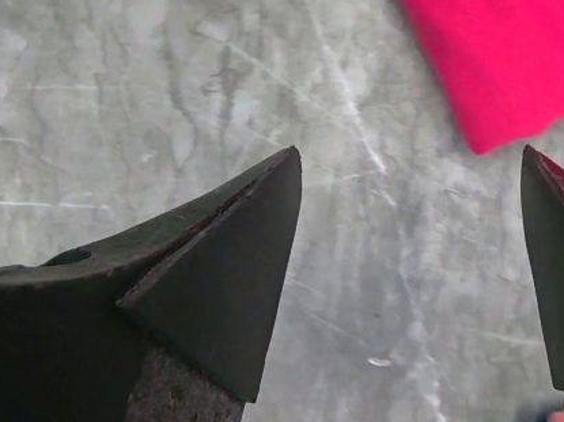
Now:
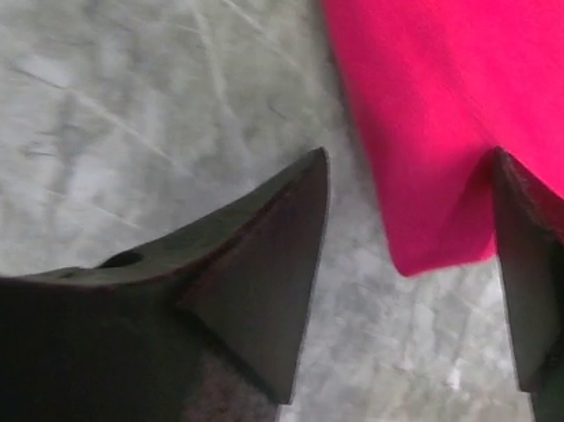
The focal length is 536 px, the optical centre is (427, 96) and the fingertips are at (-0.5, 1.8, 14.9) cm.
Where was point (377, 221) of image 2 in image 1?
[453, 131]
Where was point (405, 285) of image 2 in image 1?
[489, 190]
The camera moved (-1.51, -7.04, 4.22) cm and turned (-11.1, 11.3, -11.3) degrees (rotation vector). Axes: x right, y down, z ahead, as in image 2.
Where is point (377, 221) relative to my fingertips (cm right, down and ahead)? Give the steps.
Match in image 1: (453, 131)
Lens distortion: small
With the camera's turn undone = (453, 131) rotated by (11.1, -11.3, 11.3) degrees = (350, 21)
Disparity in y = 21 - 221 = -200 px
Pixels from centre = 21 - 96 = -75 px
Depth = (focal length * move down - pixels from centre * move ahead) / disparity = (536 * (-7.04) - (-75) * 4.22) / (-200) = (-3773.44 - (-316.5)) / (-200) = -3456.94 / (-200) = 17.3 cm
Right of the camera = (x - centre x) * depth / focal length = (377 - 427) * 17.3 / 536 = -1.6 cm
Down from the camera = (y - centre y) * depth / focal length = (221 - 96) * 17.3 / 536 = 4.0 cm
Offset = (right, down, depth) - fingertips = (-1.6, 4.0, 17.3) - (-0.5, 1.8, 14.9) = (-1.1, 2.2, 2.4) cm
Between the fingers? no
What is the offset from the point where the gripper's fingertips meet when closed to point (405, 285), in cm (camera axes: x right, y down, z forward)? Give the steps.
Match in image 1: (489, 190)
Lens distortion: small
With the camera's turn undone = (489, 190) rotated by (11.1, -11.3, 11.3) degrees = (374, 85)
Disparity in y = 85 - 285 = -200 px
Pixels from centre = 85 - 96 = -11 px
Depth = (focal length * move down - pixels from centre * move ahead) / disparity = (536 * (-7.04) - (-11) * 4.22) / (-200) = (-3773.44 - (-46.42)) / (-200) = -3727.02 / (-200) = 18.6 cm
Right of the camera = (x - centre x) * depth / focal length = (405 - 427) * 18.6 / 536 = -0.8 cm
Down from the camera = (y - centre y) * depth / focal length = (285 - 96) * 18.6 / 536 = 6.6 cm
Offset = (right, down, depth) - fingertips = (-0.8, 6.6, 18.6) - (-0.5, 1.8, 14.9) = (-0.3, 4.8, 3.7) cm
Between the fingers? no
